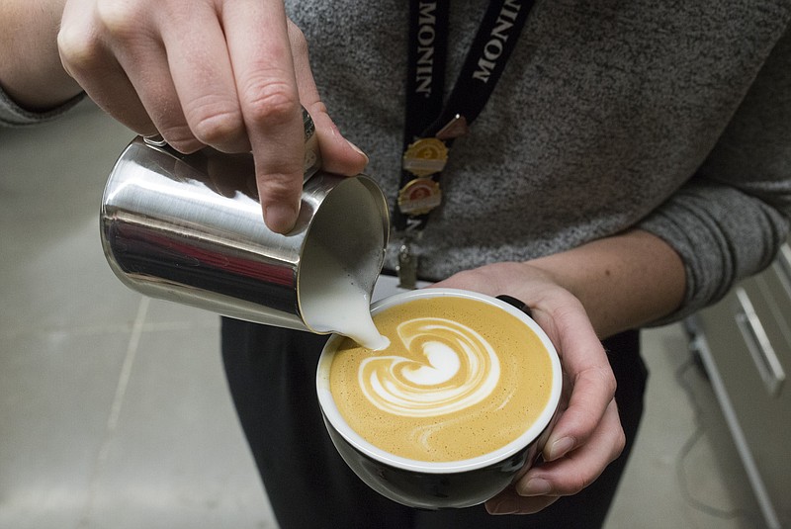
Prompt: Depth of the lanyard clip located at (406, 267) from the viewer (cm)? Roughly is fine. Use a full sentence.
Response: In camera coordinates, the lanyard clip located at (406, 267) has a depth of 57 cm.

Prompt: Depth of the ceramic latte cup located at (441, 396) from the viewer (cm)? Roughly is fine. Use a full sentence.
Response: In camera coordinates, the ceramic latte cup located at (441, 396) has a depth of 45 cm.

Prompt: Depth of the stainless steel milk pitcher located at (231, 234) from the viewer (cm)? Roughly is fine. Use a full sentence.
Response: In camera coordinates, the stainless steel milk pitcher located at (231, 234) has a depth of 40 cm.

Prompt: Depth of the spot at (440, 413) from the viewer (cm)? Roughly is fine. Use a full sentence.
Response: In camera coordinates, the spot at (440, 413) has a depth of 44 cm.

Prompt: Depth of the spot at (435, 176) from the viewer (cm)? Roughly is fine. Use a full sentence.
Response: In camera coordinates, the spot at (435, 176) has a depth of 53 cm.

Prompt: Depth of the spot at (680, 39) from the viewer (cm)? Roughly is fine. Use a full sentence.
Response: In camera coordinates, the spot at (680, 39) has a depth of 48 cm.

